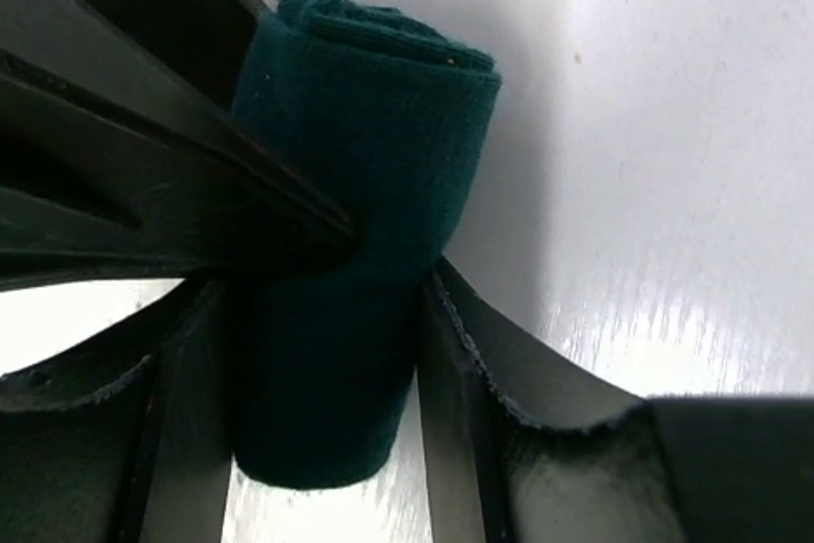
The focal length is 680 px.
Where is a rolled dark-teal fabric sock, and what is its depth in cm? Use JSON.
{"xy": [366, 230], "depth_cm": 11.8}
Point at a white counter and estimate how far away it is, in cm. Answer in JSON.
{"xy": [713, 20], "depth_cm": 14.1}
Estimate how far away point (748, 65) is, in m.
0.140
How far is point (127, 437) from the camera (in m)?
0.066
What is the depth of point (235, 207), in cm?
10.4
